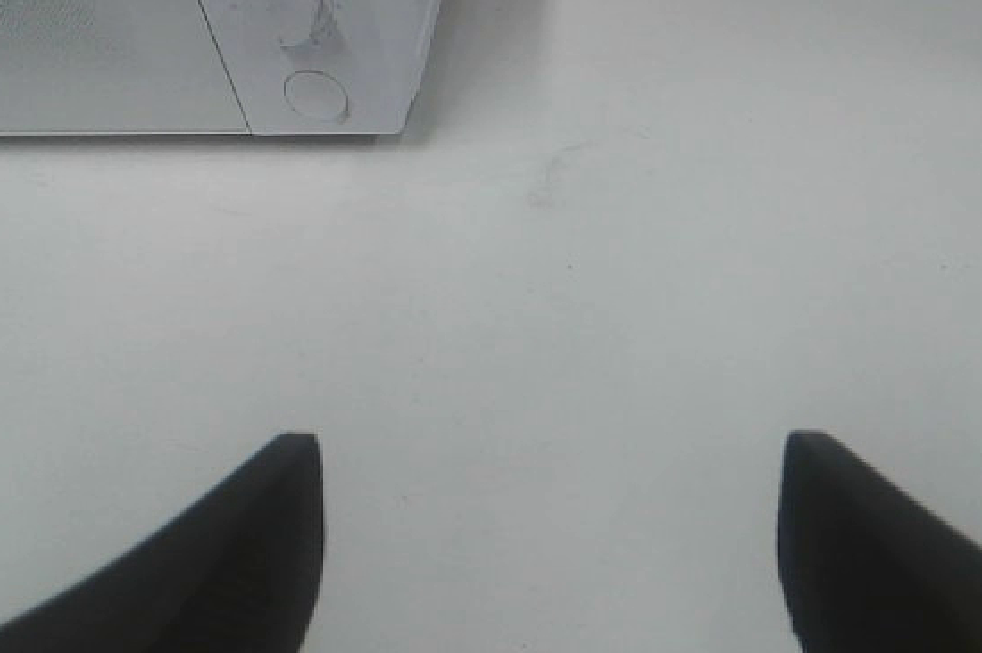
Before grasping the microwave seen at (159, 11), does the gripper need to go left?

Yes.

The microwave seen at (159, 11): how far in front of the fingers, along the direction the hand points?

15.6 in along the approach axis.

